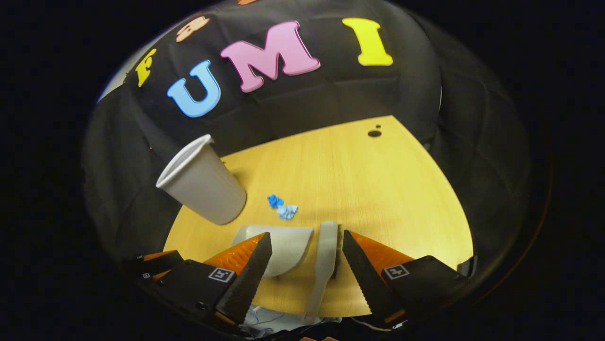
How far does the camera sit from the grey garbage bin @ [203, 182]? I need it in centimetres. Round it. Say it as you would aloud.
twenty-nine centimetres
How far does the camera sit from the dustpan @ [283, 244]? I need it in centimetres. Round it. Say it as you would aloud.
twenty-nine centimetres
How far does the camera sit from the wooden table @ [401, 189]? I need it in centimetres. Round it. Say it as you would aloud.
thirty-two centimetres
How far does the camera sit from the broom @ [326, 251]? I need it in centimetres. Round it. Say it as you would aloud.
twenty-three centimetres
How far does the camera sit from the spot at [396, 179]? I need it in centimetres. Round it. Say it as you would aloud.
thirty-five centimetres
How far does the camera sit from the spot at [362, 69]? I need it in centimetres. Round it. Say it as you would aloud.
forty centimetres
